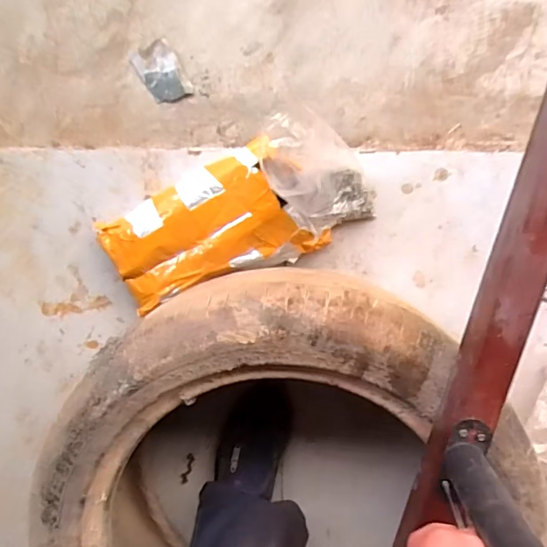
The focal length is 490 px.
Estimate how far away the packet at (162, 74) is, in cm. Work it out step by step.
Edges: (148, 45), (179, 100)
Actual span ≈ 10.4 cm
Span in the image = √((179 - 148)² + (100 - 45)²) = 63 px
Distance = focal length · actual span / span in the image = 490 · 10.4 / 63 = 80.9 cm
